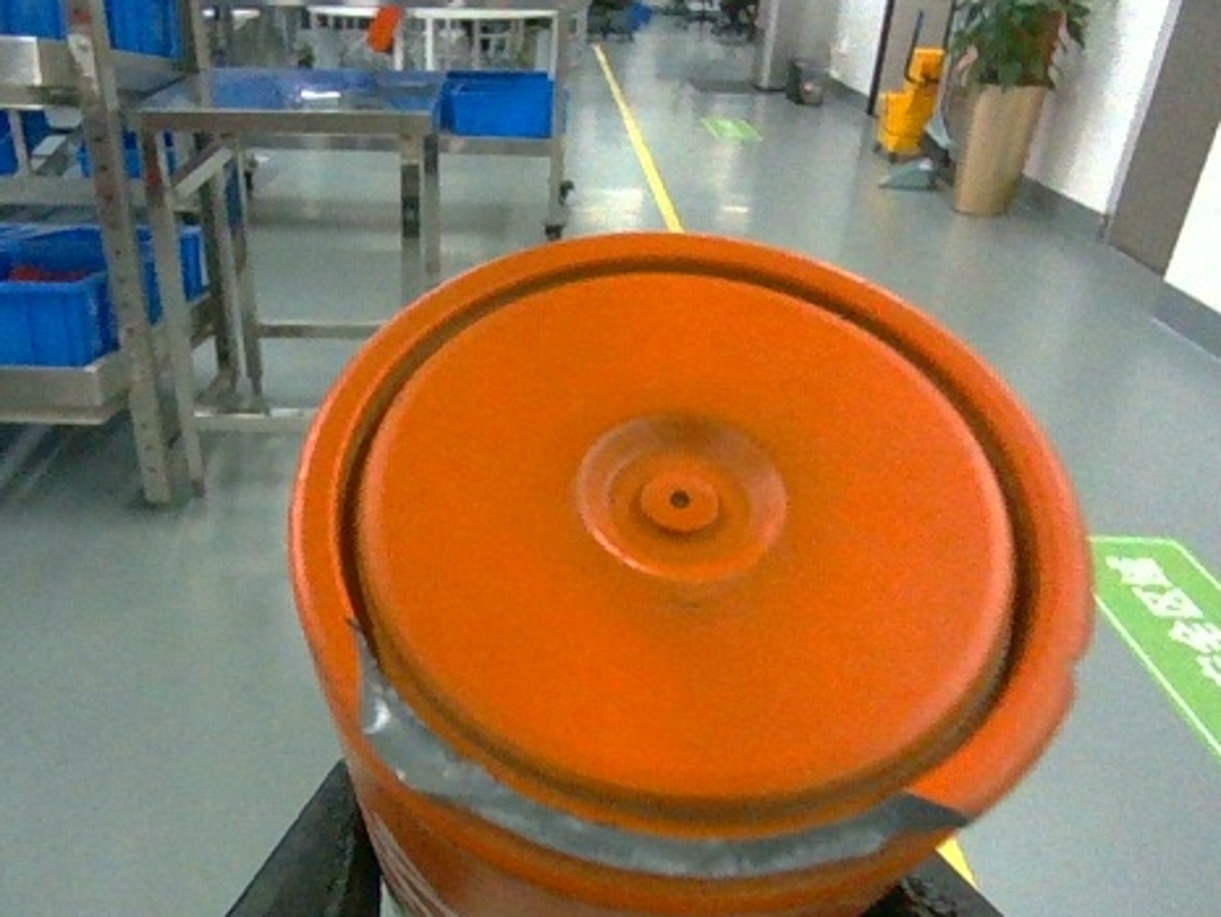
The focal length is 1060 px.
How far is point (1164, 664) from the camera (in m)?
1.78
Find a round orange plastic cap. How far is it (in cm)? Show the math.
Pixel: (672, 643)
Edges: (399, 313), (884, 891)
Size in the image = √((884 − 399)² + (891 − 313)²) = 755 px
Real size ≈ 4.7 cm
Distance = focal length × real size / size in the image = 1060 × 4.7 / 755 = 6.6 cm
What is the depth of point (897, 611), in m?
0.06
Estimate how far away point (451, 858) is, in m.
0.06
